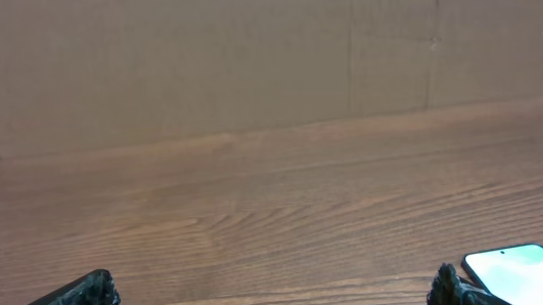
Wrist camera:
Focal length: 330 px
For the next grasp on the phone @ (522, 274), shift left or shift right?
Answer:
Right.
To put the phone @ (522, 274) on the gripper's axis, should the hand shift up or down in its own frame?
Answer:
Down.
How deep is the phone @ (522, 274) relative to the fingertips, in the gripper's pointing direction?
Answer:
140mm.
